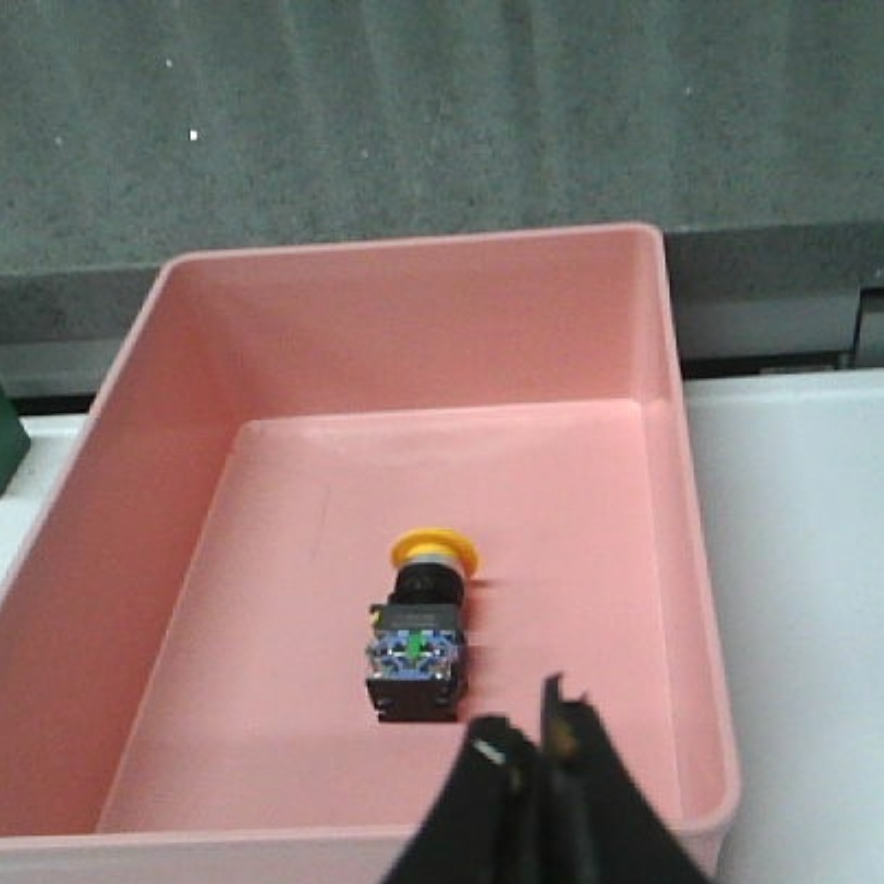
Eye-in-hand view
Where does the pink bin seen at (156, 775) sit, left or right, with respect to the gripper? My answer: left.
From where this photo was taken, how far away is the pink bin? That's 16.7 inches.
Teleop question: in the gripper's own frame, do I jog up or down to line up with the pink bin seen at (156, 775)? Shift down.
